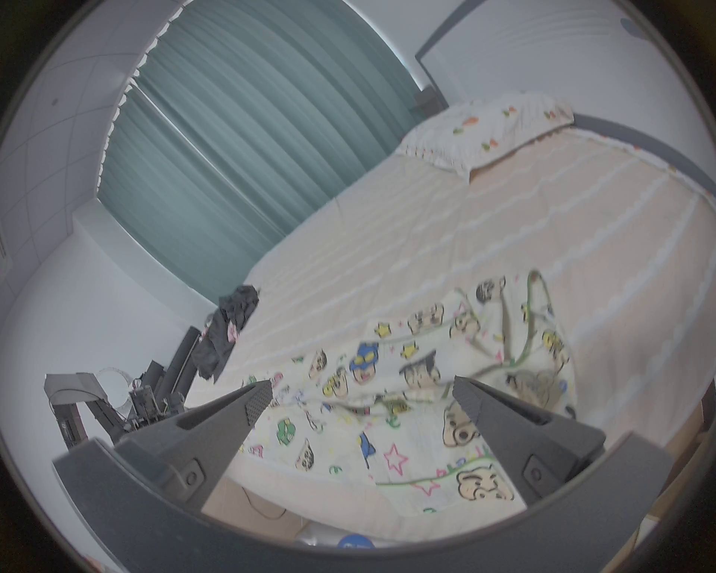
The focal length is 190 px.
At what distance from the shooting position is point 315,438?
20.8 cm

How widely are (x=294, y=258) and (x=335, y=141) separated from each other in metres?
1.046

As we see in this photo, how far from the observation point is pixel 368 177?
39.86 inches

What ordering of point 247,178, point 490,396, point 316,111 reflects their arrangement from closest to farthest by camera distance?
point 490,396
point 316,111
point 247,178

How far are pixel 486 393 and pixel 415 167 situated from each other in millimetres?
770

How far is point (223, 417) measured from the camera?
0.051 meters

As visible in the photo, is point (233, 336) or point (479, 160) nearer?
point (479, 160)

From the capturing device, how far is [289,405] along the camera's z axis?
0.895 feet

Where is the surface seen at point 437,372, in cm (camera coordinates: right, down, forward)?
(6.9, 7.3, 15.1)

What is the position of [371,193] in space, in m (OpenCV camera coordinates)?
(0.058, -0.398, 0.765)

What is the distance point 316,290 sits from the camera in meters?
0.502

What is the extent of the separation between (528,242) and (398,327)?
0.215 meters

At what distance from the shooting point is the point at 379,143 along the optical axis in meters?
1.278

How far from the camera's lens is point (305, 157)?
1.306m

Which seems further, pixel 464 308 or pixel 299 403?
pixel 299 403

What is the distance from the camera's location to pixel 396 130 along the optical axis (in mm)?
1227

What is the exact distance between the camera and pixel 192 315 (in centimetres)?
204.3

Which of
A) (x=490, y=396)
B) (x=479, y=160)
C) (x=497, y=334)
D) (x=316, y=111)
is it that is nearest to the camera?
(x=490, y=396)

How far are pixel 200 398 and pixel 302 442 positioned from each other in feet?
2.461

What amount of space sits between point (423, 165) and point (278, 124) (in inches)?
49.59

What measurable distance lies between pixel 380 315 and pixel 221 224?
6.635 ft

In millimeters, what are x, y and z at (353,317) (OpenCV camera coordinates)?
(-7, 53, 340)

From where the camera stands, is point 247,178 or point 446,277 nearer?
point 446,277
